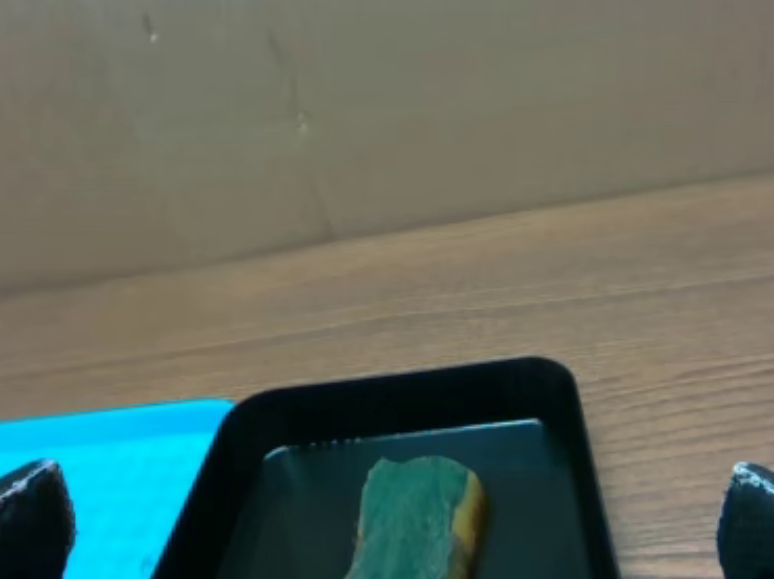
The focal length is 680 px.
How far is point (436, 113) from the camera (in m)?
0.594
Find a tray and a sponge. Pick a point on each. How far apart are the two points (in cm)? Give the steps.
Tray: pixel (256, 559), depth ≈ 32.3 cm
Sponge: pixel (423, 496), depth ≈ 29.8 cm
Gap in the image plane ≈ 8.8 cm
Depth gap = 32.3 - 29.8 = 2.5 cm
Distance = sqrt(gap in the image plane^2 + depth gap^2) = sqrt(8.8^2 + 2.5^2) = 9.1 cm
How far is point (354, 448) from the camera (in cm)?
37.5
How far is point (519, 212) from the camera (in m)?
0.624
